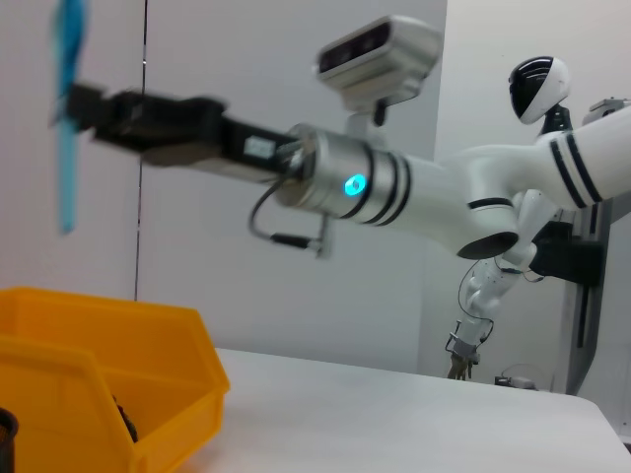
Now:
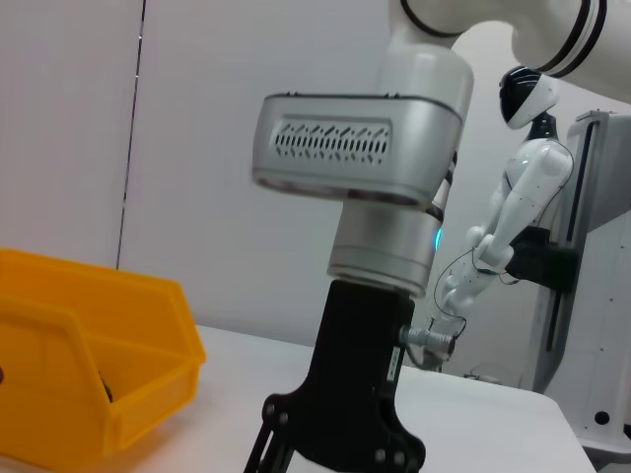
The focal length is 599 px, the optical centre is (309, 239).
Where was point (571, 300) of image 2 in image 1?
[599, 294]
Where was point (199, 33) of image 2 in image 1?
[202, 54]
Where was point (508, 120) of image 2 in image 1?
[520, 115]
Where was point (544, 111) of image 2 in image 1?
[557, 104]
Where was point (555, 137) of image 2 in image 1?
[570, 129]
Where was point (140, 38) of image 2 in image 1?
[144, 63]
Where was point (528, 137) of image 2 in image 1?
[543, 131]
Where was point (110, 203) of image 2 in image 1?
[125, 231]
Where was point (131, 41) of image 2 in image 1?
[135, 67]
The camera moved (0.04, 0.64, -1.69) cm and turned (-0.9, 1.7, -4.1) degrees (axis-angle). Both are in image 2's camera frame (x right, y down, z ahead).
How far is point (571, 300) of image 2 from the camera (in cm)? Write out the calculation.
Match in image 1: (599, 294)
Lens distortion: small
Without the rotation = (599, 294) rotated by (0.9, -1.7, 4.1) degrees = (573, 303)
Parallax in y = 303 - 300 = 3 px, too small to triangulate
Depth ≈ 197.7 cm
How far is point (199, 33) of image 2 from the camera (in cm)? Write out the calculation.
Match in image 1: (202, 54)
Lens distortion: small
Without the rotation = (202, 54) rotated by (0.9, -1.7, 4.1) degrees = (197, 35)
Parallax in x = 197 - 199 = -2 px, too small to triangulate
Depth ≈ 81.1 cm
